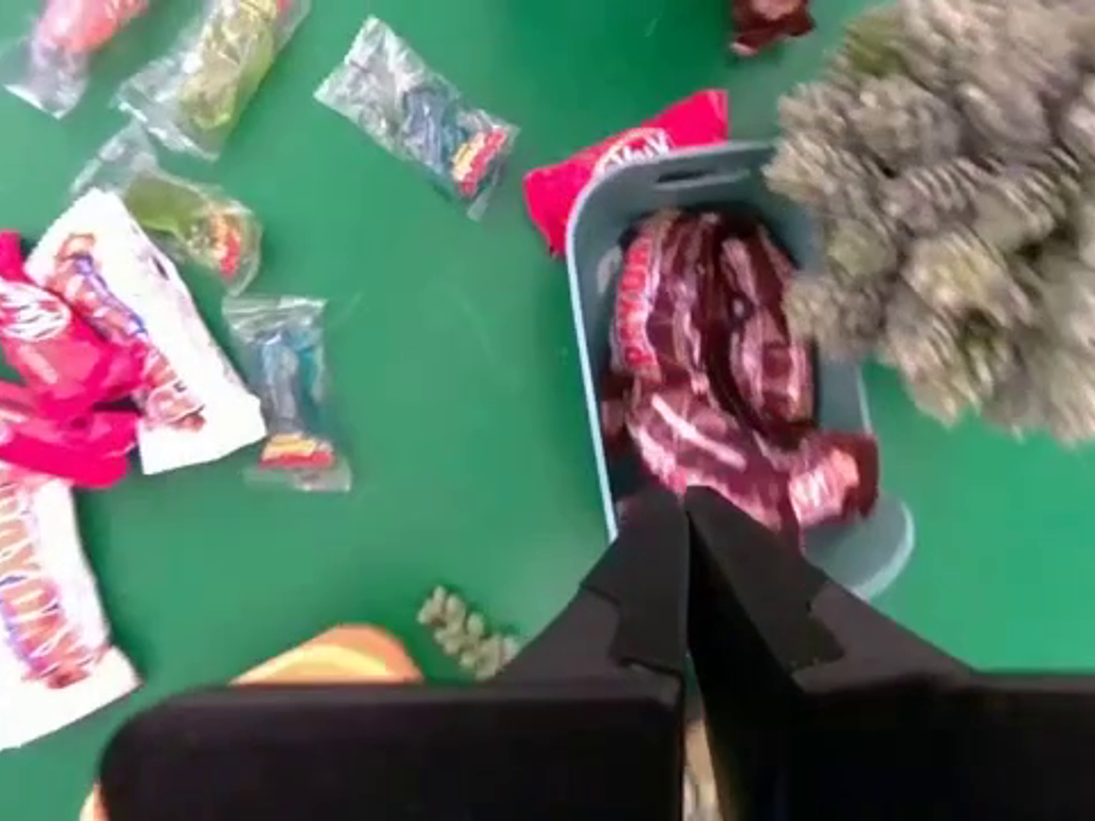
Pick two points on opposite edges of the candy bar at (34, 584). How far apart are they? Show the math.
Real size ≈ 9.4 cm
Edges: (7, 467), (67, 724)
Size in the image = √((67 − 7)² + (724 − 467)²) = 264 px
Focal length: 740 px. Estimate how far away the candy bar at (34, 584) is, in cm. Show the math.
Distance = focal length × real size / size in the image = 740 × 9.4 / 264 = 26.3 cm
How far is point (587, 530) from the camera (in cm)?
29.5
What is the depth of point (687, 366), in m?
0.272
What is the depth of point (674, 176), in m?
0.254
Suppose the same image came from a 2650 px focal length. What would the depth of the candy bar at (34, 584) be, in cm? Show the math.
Distance = focal length × real size / size in the image = 2650 × 9.4 / 264 = 94.4 cm
